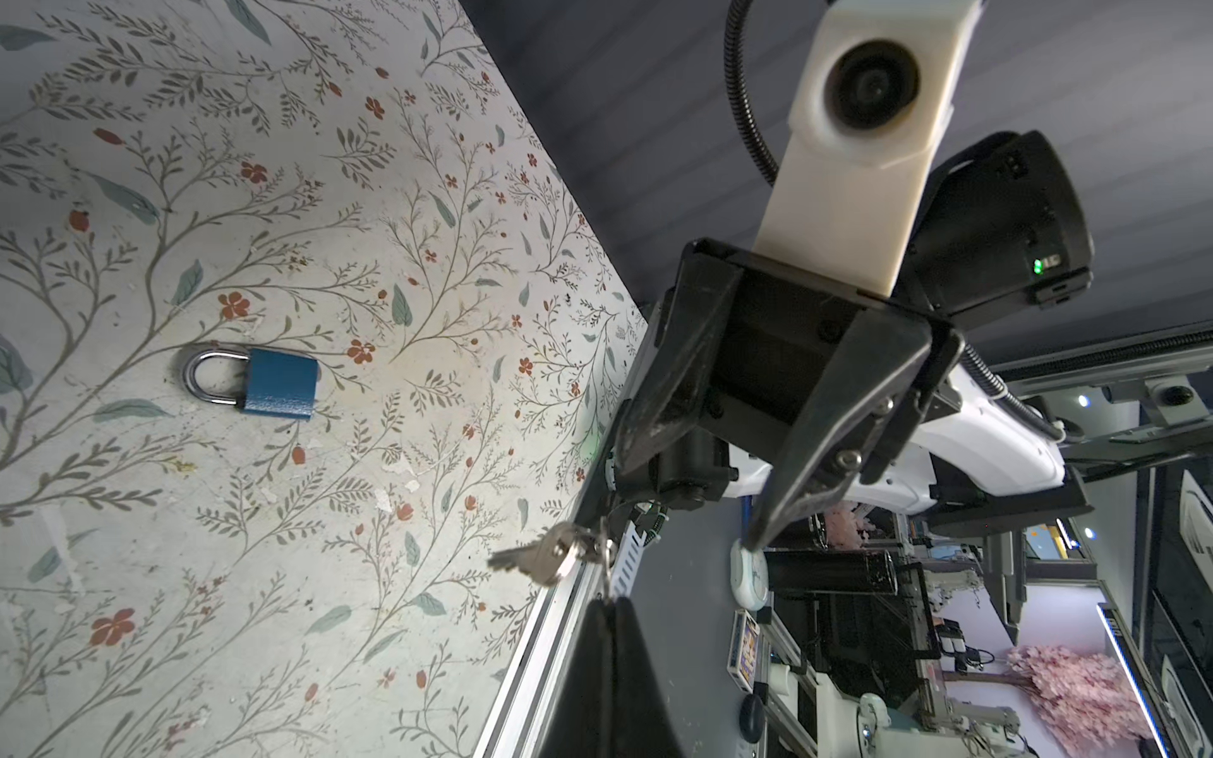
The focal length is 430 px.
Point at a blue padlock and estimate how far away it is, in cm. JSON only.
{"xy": [280, 390], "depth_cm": 25.8}
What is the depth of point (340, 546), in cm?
27.9
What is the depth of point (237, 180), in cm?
27.6
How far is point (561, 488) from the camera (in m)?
0.452
